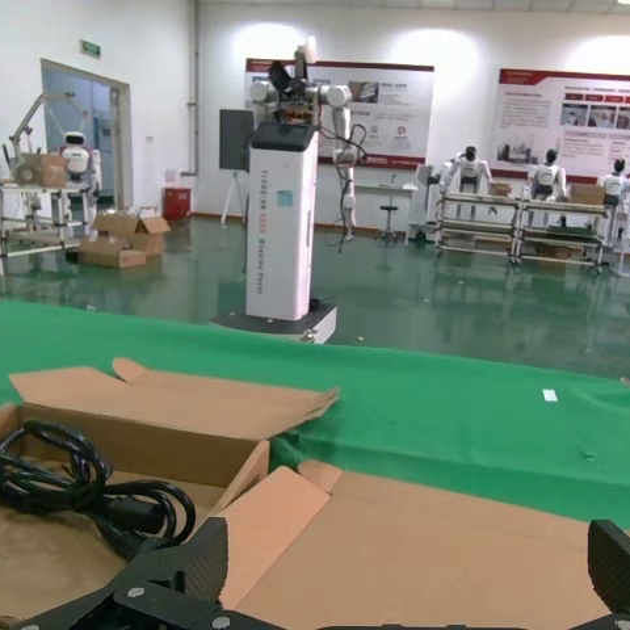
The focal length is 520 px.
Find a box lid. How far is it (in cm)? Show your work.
Position in the image: (225, 407)
Edge pixels: (14, 374), (312, 418)
Size in the image = √((312 − 14)² + (418 − 374)²) = 301 px
True size ≈ 32.7 cm
Distance = focal length × true size / size in the image = 520 × 32.7 / 301 = 56.5 cm
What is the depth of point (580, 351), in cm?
336.4
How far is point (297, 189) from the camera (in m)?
2.52
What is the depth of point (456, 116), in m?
6.33
